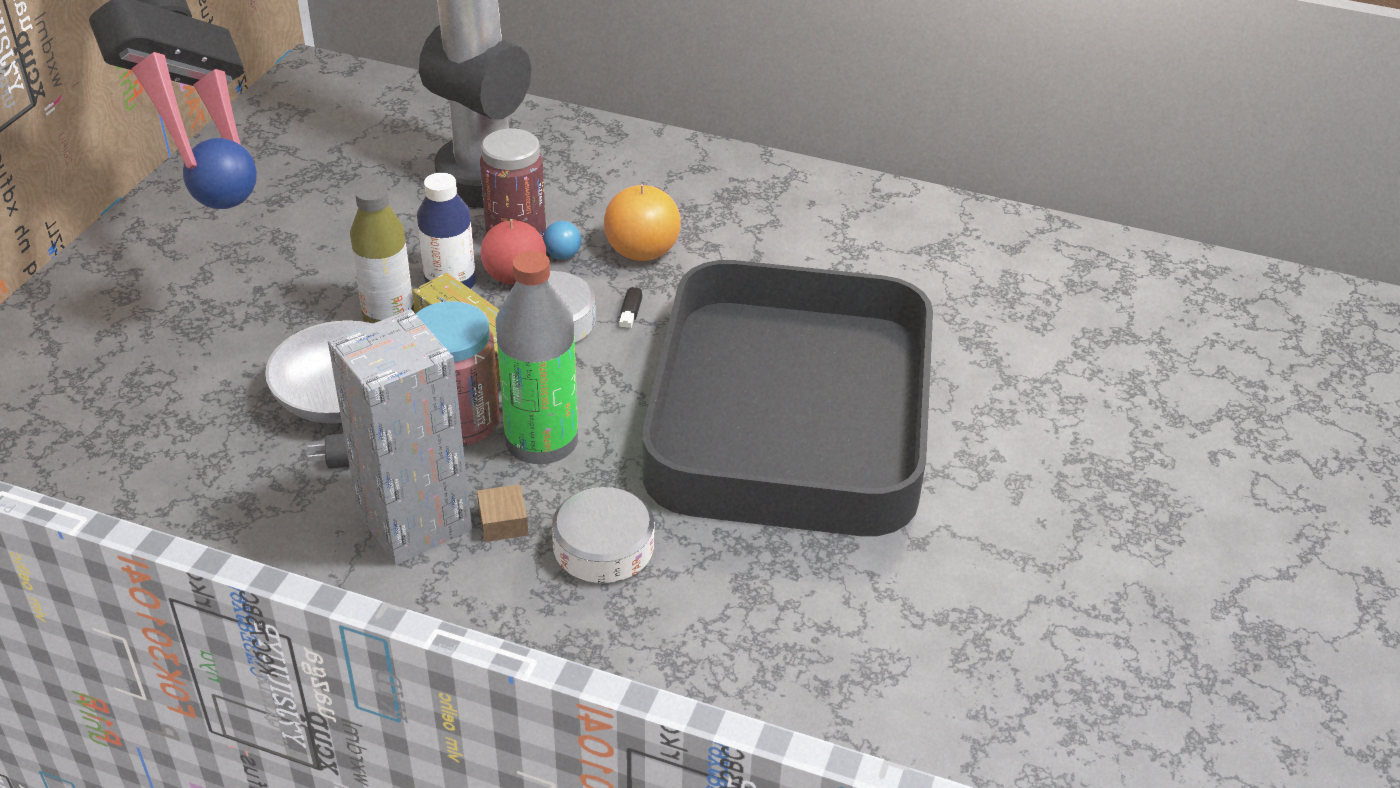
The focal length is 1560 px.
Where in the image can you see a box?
(402, 434)

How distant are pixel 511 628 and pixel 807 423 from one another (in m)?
0.35

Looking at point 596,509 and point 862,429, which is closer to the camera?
point 596,509

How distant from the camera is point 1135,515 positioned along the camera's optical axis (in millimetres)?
1365

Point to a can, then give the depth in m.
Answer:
(603, 535), 1.285 m

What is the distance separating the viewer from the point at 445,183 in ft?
4.95

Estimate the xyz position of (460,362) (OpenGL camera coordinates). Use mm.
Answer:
(-206, 27, -1344)

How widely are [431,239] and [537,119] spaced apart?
13.72 inches

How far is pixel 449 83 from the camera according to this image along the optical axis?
1605 mm

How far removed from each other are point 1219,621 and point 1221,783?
0.527 feet

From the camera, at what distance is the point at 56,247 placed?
1605mm

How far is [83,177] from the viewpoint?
161.8 centimetres

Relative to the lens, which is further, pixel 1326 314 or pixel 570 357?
pixel 1326 314

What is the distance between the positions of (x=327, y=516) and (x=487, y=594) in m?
0.17

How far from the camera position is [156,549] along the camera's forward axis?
0.85 m

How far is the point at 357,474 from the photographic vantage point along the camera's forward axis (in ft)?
4.24

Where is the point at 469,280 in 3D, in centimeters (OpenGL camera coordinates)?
(-23.2, 11.4, -157.4)

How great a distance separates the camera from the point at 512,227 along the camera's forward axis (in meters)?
1.56

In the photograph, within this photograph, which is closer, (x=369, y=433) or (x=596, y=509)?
(x=369, y=433)
